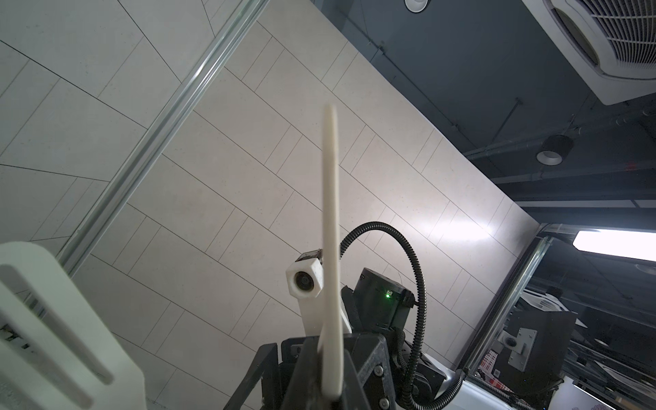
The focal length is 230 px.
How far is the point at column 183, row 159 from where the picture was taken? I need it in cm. 54.0
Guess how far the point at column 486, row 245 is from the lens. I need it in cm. 71.3
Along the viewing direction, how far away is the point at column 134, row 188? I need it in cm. 51.7
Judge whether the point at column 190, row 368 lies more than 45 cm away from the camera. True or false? true
